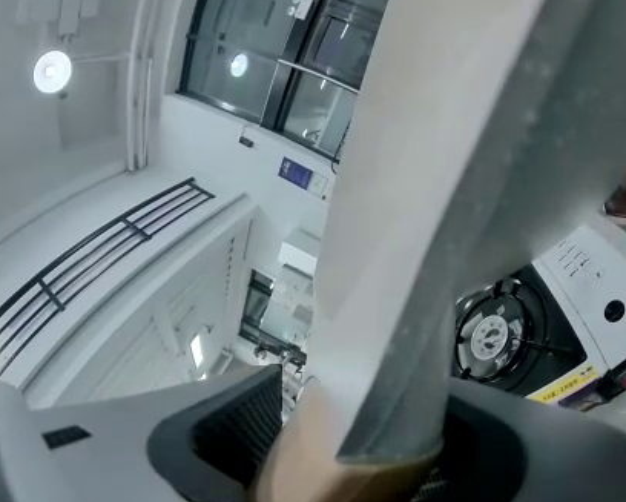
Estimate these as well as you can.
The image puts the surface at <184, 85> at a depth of 9.8 ft.
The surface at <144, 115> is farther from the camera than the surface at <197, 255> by 1.4 ft.
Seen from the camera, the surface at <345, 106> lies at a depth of 8.0 ft.
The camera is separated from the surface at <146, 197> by 9.9 ft.
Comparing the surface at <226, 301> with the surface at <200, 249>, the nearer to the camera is the surface at <200, 249>.
